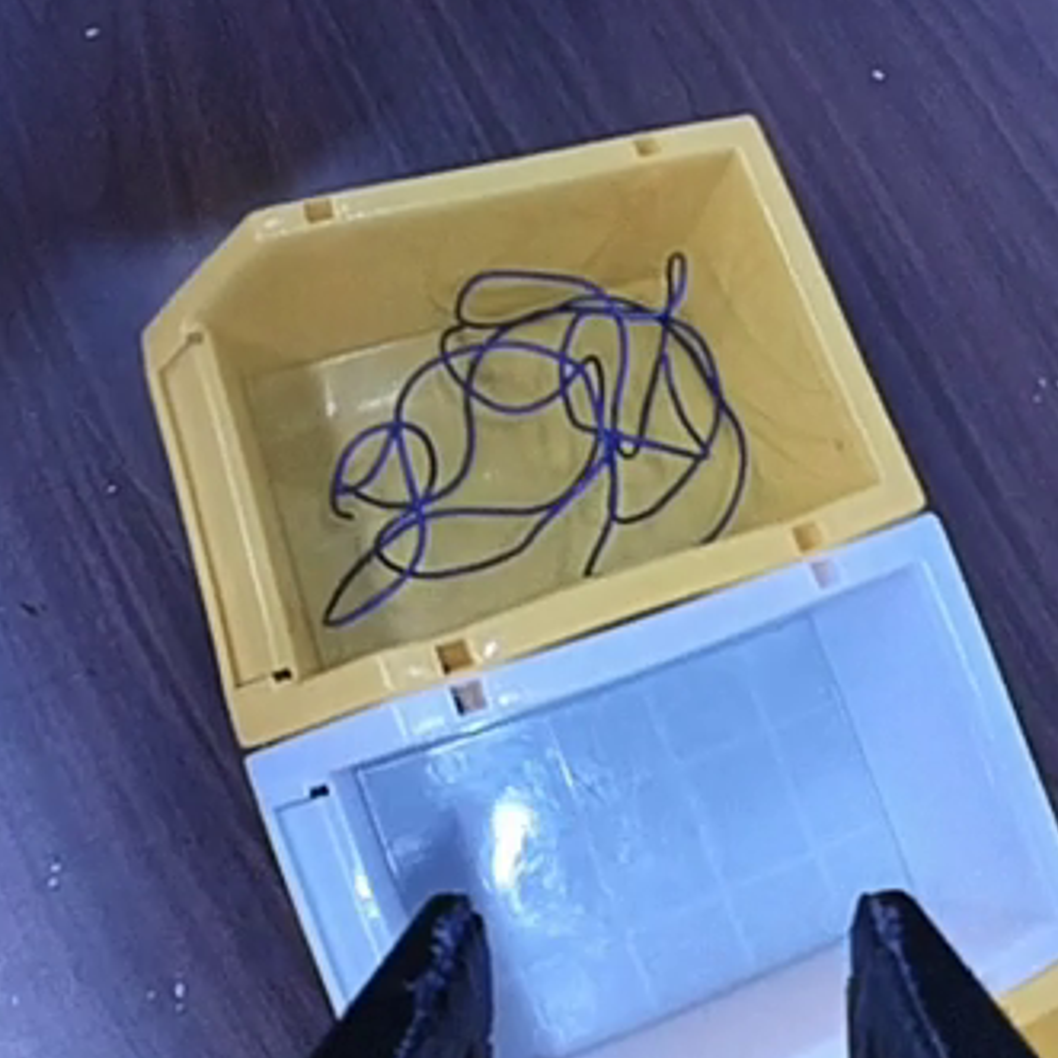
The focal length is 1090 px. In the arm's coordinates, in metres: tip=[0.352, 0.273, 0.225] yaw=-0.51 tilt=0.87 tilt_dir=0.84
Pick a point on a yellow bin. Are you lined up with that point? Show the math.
Yellow bin: at (286, 346)
Going straight down, the gripper lands at: (481, 874)
Gap right in the picture ≈ -0.064 m
Gap up in the picture ≈ 0.144 m
Picture right, in the arm's axes = (cos(yaw), sin(yaw)) = (cos(-0.51), sin(-0.51)) = (0.873, -0.488)
Picture up, in the arm's axes = (-sin(yaw), cos(yaw)) = (0.488, 0.873)
Move = gap right × picture right + gap up × picture up = -0.064 × (0.873, -0.488) + 0.144 × (0.488, 0.873) = (0.014, 0.157) m
Goal = tip + move = (0.352, 0.273) + (0.014, 0.157) = (0.366, 0.430) m
Distance to move = √(0.014² + 0.157²) = 0.158 m
Lined up (within 0.02 m)? 0.158 ≥ 0.02, so no
